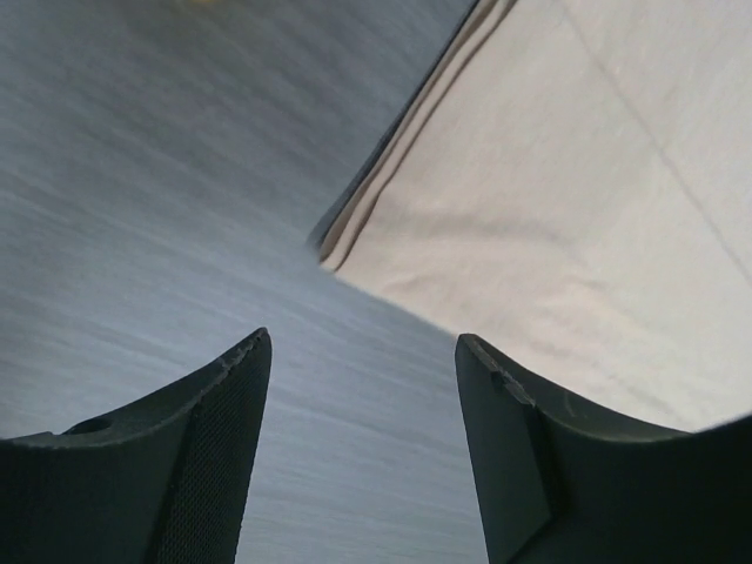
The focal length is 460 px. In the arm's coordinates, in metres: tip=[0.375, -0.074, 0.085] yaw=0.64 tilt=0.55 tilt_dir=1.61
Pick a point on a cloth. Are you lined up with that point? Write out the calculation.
Cloth: at (552, 208)
Going straight down, the gripper lands at: (316, 262)
Offset right in the image ~ 0.125 m
Offset up in the image ~ 0.015 m
Image right, in the arm's axes = (cos(yaw), sin(yaw)) = (cos(0.64), sin(0.64)) = (0.802, 0.597)
Image up, in the arm's axes = (-sin(yaw), cos(yaw)) = (-0.597, 0.802)
Move = offset right * image right + offset up * image up = 0.125 * (0.802, 0.597) + 0.015 * (-0.597, 0.802) = (0.091, 0.087) m
Target = tip + move = (0.375, -0.074) + (0.091, 0.087) = (0.466, 0.013) m
Distance to move = sqrt(0.091**2 + 0.087**2) = 0.126 m
Lined up (within 0.02 m)? 0.126 >= 0.02, so no
